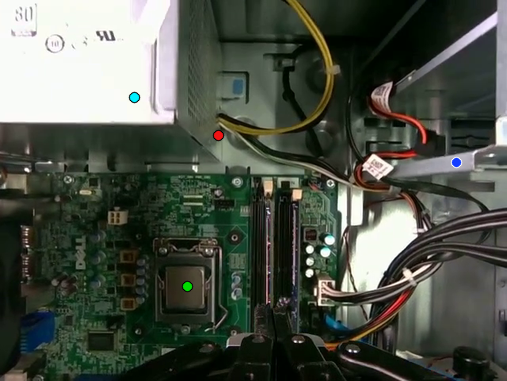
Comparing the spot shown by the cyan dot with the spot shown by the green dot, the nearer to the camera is the spot shown by the cyan dot.
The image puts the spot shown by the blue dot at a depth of 4.8 inches.
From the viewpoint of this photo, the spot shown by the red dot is 9.2 inches away.
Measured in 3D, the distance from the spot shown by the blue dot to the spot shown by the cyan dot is 4.8 inches.
